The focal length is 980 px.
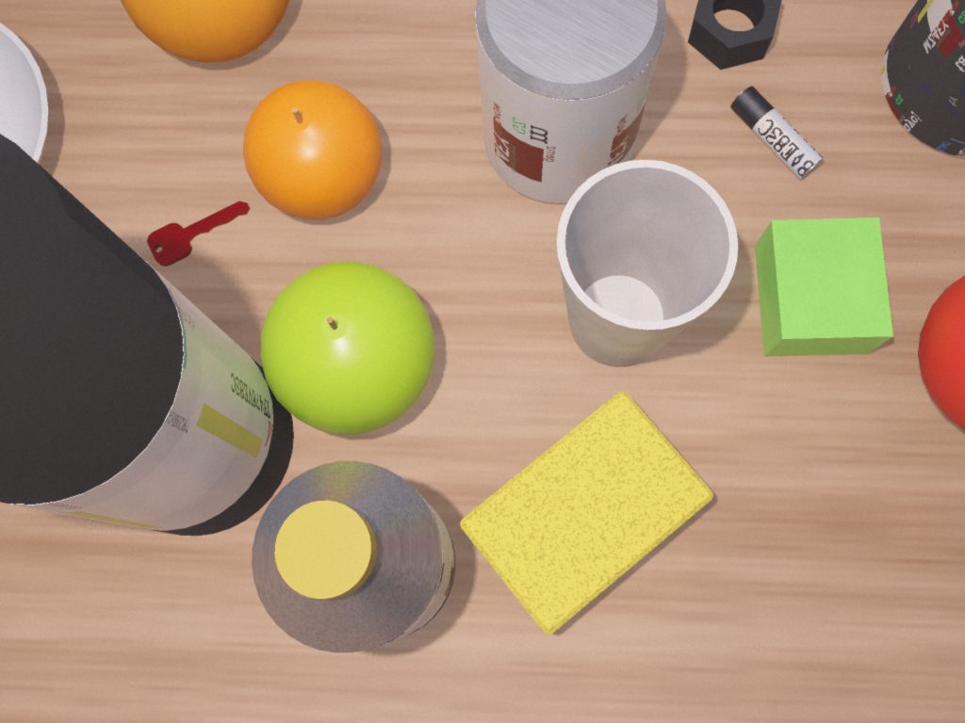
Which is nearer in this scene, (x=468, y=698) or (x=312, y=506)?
(x=312, y=506)

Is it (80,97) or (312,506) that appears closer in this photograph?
(312,506)

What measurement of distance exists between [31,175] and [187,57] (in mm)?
266

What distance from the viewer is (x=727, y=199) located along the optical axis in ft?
1.550

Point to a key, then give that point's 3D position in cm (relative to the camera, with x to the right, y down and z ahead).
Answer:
[182,237], at (-14.5, -6.0, 47.3)

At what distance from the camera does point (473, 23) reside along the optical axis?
0.499 metres

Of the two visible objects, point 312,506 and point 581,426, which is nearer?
point 312,506

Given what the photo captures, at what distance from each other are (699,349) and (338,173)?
18.3 cm

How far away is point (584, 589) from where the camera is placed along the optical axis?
1.310 feet

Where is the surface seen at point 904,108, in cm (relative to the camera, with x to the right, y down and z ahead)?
(20.0, -12.0, 46.4)

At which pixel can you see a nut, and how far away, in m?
[729, 41], 0.469 m

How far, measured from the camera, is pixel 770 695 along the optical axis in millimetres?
419

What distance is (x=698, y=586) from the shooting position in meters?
0.431

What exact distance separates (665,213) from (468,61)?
0.514 ft

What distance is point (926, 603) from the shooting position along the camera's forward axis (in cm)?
42.6

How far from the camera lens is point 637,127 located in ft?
1.434

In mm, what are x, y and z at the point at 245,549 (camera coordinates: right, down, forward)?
(-107, 85, 441)

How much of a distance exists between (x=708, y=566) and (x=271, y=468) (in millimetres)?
196

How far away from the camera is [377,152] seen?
17.53 inches
